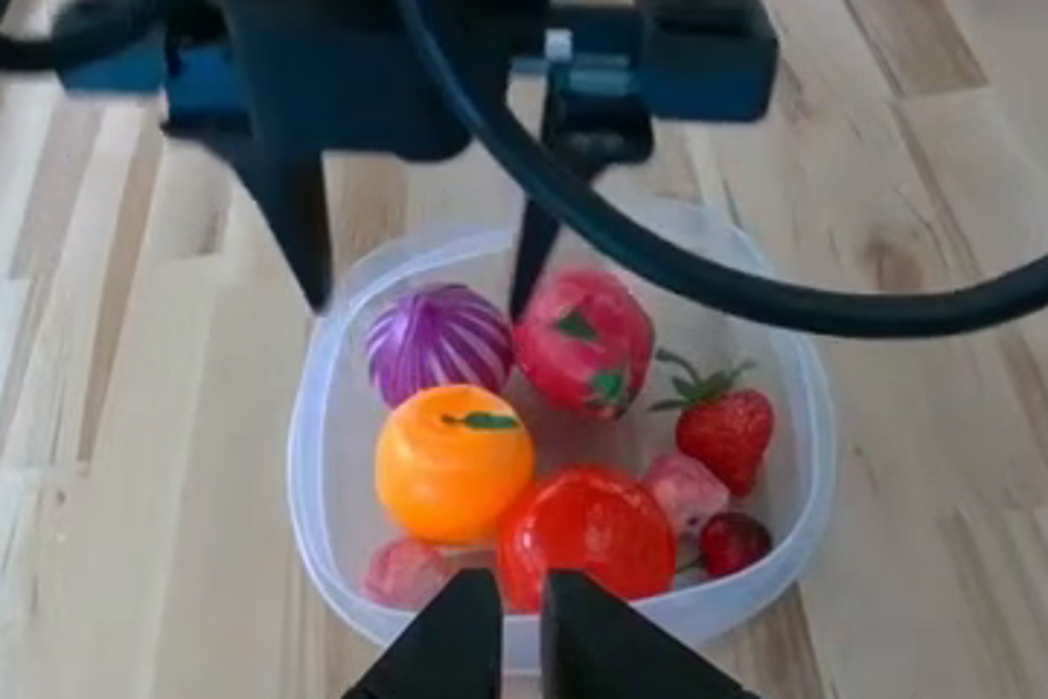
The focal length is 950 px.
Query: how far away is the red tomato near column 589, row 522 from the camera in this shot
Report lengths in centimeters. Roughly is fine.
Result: 28 cm
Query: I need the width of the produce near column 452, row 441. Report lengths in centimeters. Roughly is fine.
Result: 5 cm
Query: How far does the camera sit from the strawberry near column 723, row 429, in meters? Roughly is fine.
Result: 0.30 m
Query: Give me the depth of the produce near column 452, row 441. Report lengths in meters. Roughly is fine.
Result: 0.29 m
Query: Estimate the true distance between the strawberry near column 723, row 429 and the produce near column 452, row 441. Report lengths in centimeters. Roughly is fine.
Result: 9 cm
